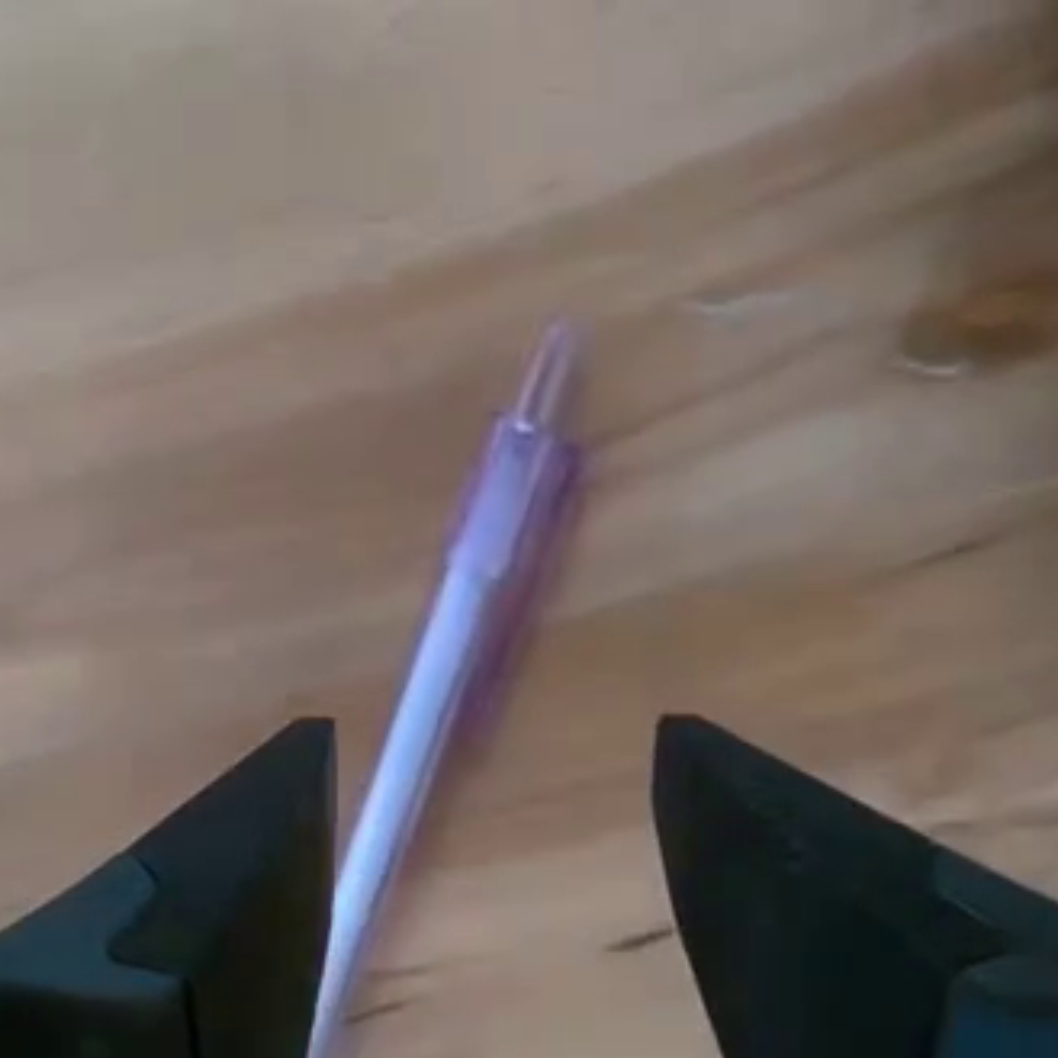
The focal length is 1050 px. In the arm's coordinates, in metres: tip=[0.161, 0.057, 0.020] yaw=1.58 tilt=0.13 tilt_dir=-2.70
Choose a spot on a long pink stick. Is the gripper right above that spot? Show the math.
Long pink stick: pixel (455, 647)
Where the gripper would land: (502, 652)
Gap right in the image ≈ -0.007 m
Gap up in the image ≈ 0.000 m
Image right, in the arm's axes = (cos(yaw), sin(yaw)) = (cos(1.58), sin(1.58)) = (-0.009, 1.000)
Image up, in the arm's axes = (-sin(yaw), cos(yaw)) = (-1.000, -0.009)
Move = gap right × image right + gap up × image up = -0.007 × (-0.009, 1.000) + 0.000 × (-1.000, -0.009) = (0.000, -0.007) m
New position = tip + move = (0.161, 0.057) + (0.000, -0.007) = (0.161, 0.050) m
Distance to move = √(0.000² + (-0.007)²) = 0.007 m
Lined up (within 0.02 m)? 0.007 < 0.02, so yes
